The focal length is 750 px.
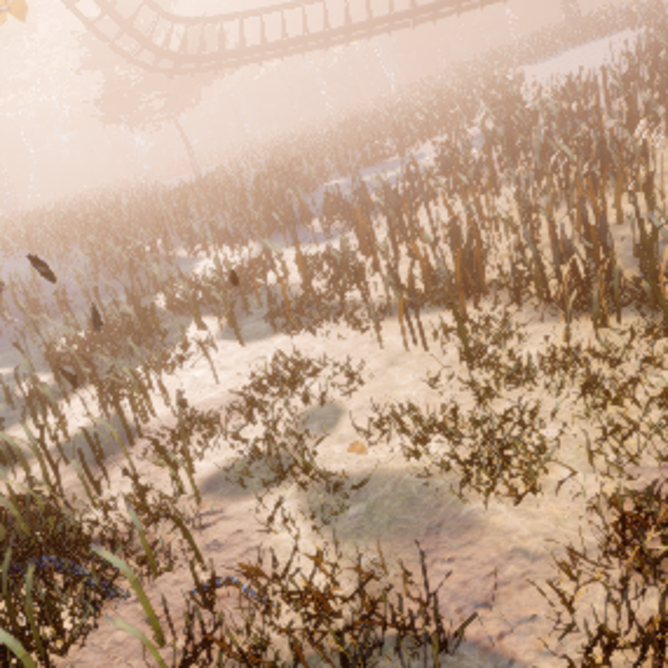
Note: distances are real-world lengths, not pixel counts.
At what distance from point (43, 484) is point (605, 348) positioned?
691 centimetres

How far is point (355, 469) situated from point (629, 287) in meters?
5.22

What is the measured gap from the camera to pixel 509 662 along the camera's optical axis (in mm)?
5211

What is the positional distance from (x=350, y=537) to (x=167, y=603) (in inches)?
71.9

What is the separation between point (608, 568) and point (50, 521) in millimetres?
5754

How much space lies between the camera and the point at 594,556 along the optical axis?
6037mm

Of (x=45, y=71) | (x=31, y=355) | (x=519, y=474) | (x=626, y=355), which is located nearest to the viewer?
(x=519, y=474)

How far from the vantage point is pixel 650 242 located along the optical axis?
1043cm

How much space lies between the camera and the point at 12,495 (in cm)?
893

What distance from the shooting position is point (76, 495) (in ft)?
30.6

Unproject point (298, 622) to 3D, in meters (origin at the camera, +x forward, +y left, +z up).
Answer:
(6.12, 0.32, -2.41)

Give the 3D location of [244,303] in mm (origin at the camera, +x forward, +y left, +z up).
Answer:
(14646, 1821, 549)

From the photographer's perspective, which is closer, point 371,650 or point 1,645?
point 371,650

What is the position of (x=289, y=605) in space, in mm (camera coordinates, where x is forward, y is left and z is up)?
(6233, 403, -2316)

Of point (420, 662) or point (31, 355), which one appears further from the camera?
point (31, 355)

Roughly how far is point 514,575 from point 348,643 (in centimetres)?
143

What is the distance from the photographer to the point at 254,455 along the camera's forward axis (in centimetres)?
923

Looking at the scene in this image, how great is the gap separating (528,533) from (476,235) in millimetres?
7870

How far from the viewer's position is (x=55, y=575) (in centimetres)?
718

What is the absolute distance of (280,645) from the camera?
591 cm

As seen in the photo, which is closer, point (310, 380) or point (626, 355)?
point (626, 355)

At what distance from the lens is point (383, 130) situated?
3545cm

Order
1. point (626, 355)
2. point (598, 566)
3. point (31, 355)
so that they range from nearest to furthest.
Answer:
1. point (598, 566)
2. point (626, 355)
3. point (31, 355)
